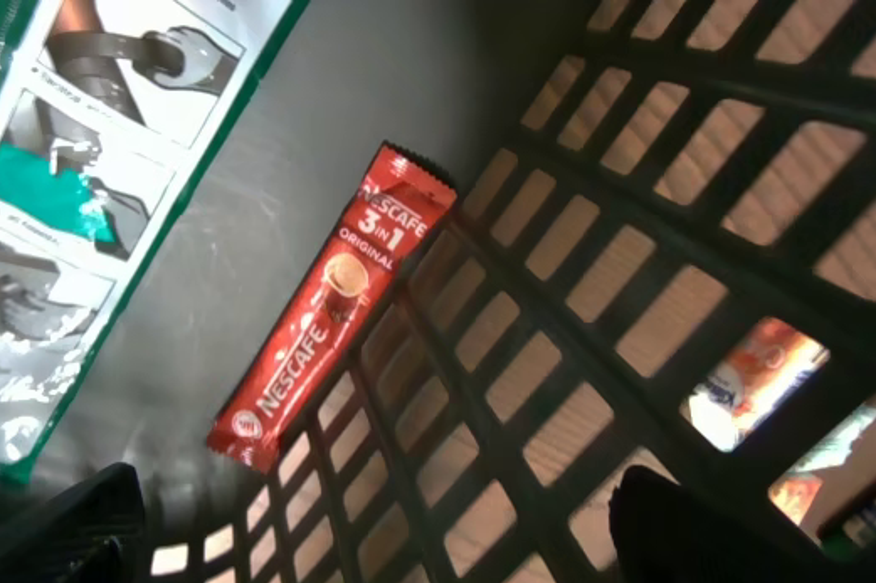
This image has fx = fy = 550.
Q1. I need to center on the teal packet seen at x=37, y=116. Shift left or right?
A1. left

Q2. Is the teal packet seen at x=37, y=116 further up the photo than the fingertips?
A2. yes

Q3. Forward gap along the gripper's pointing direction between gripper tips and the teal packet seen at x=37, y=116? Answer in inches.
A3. 4.2 inches

